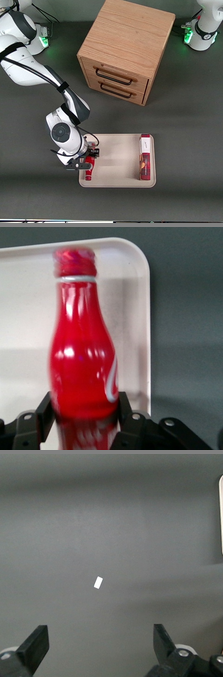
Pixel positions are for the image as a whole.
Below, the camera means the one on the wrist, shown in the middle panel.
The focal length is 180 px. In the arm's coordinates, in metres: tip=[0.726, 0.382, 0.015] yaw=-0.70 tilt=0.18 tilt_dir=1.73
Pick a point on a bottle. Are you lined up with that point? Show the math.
Bottle: at (82, 362)
Spot straight below the gripper: (84, 400)
Gap right in the picture ≈ 0.008 m
Gap up in the picture ≈ 0.039 m
Picture right, in the arm's axes = (cos(yaw), sin(yaw)) = (cos(-0.70), sin(-0.70)) = (0.765, -0.644)
Picture up, in the arm's axes = (-sin(yaw), cos(yaw)) = (0.644, 0.765)
Move = gap right · picture right + gap up · picture up = 0.008 · (0.765, -0.644) + 0.039 · (0.644, 0.765) = (0.031, 0.025) m
Goal = tip + move = (0.726, 0.382) + (0.031, 0.025) = (0.757, 0.407) m
Length of the move = √(0.031² + 0.025²) = 0.040 m
Lined up (within 0.02 m)? 0.040 ≥ 0.02, so no
